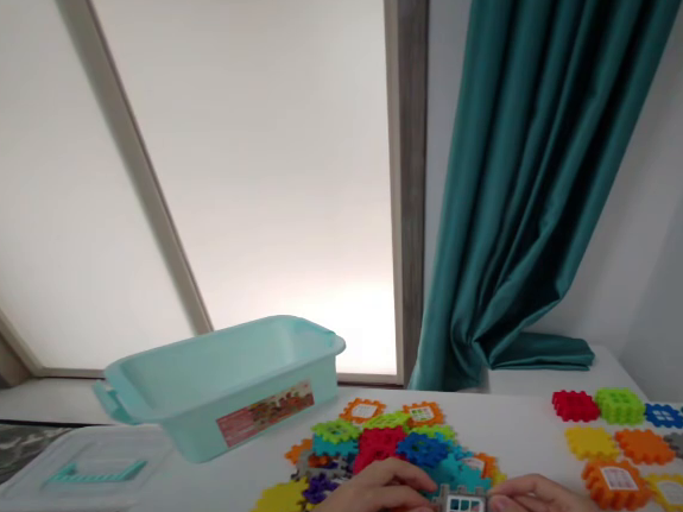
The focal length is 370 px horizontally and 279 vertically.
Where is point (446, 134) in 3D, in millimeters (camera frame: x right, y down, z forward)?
(259, -391, 933)

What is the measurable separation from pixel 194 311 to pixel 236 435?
1126 mm

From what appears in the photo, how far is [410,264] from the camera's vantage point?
108.8 cm

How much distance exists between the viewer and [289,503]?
34.6 centimetres

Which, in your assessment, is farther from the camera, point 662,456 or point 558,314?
point 558,314

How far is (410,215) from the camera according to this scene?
1.031 meters

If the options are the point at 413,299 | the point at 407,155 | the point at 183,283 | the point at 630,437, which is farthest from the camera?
the point at 183,283

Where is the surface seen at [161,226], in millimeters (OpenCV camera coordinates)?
(-539, -108, 1380)

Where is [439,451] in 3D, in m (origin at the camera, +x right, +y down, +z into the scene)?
(0.106, 0.297, 0.376)

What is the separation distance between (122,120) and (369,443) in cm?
121.8

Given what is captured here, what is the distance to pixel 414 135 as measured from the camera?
0.945 meters

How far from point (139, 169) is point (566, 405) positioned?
51.80 inches

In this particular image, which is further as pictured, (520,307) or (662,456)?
(520,307)

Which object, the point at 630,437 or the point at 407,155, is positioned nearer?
the point at 630,437

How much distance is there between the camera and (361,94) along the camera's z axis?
120.0cm

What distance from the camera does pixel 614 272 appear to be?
3.160ft

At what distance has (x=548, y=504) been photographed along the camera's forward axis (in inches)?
9.13

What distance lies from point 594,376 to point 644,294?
1.265 feet

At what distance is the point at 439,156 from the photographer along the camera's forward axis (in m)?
0.964

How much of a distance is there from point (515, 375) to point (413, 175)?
0.739 metres

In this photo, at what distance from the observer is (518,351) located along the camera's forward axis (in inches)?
38.51

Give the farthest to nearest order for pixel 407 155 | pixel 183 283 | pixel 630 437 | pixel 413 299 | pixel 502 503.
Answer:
pixel 183 283 > pixel 413 299 > pixel 407 155 > pixel 630 437 > pixel 502 503

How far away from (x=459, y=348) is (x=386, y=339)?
0.453 m
